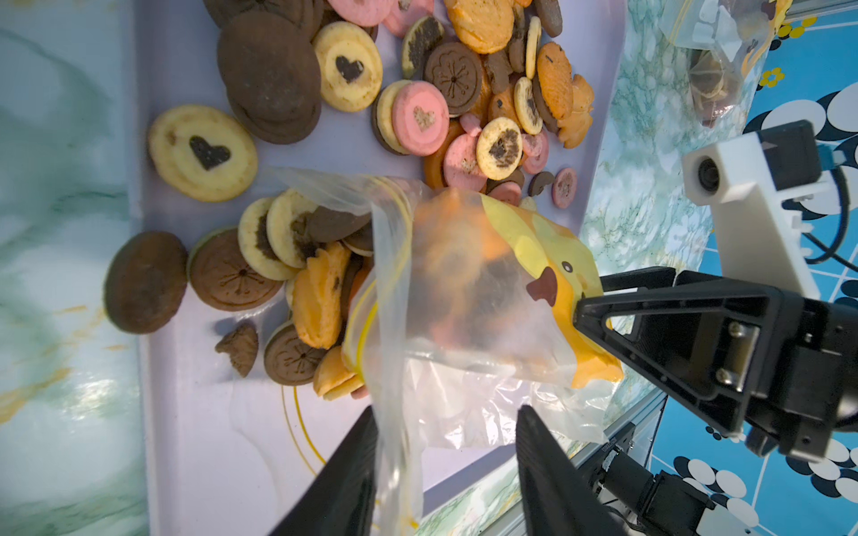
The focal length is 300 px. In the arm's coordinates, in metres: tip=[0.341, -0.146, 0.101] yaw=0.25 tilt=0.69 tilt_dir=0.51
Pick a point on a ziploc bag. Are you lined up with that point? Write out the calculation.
Ziploc bag: pixel (475, 250)
Spot straight below the gripper: (340, 313)
Error right in the picture ≈ 0.047 m
Error up in the picture ≈ 0.037 m
Picture right, in the arm's axes = (cos(yaw), sin(yaw)) = (cos(0.25), sin(0.25)) = (0.969, 0.247)
Picture up, in the arm's axes = (-sin(yaw), cos(yaw)) = (-0.247, 0.969)
Move = error right · picture right + error up · picture up = 0.047 · (0.969, 0.247) + 0.037 · (-0.247, 0.969) = (0.036, 0.047) m
Target = tip + move = (0.341, -0.146) + (0.036, 0.047) = (0.377, -0.099) m
Distance to move = √(0.036² + 0.047²) = 0.059 m
Lined up (within 0.02 m)? 0.059 ≥ 0.02, so no
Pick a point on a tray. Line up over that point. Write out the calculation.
Tray: pixel (225, 486)
Spot straight below the gripper: (340, 313)
Error right in the picture ≈ -0.064 m
Error up in the picture ≈ -0.069 m
Picture right, in the arm's axes = (cos(yaw), sin(yaw)) = (cos(0.25), sin(0.25)) = (0.969, 0.247)
Picture up, in the arm's axes = (-sin(yaw), cos(yaw)) = (-0.247, 0.969)
Move = error right · picture right + error up · picture up = -0.064 · (0.969, 0.247) + (-0.069) · (-0.247, 0.969) = (-0.045, -0.083) m
Target = tip + move = (0.341, -0.146) + (-0.045, -0.083) = (0.296, -0.229) m
Distance to move = √((-0.045)² + (-0.083)²) = 0.094 m
Lined up to begin with (within 0.02 m)? 0.094 ≥ 0.02, so no
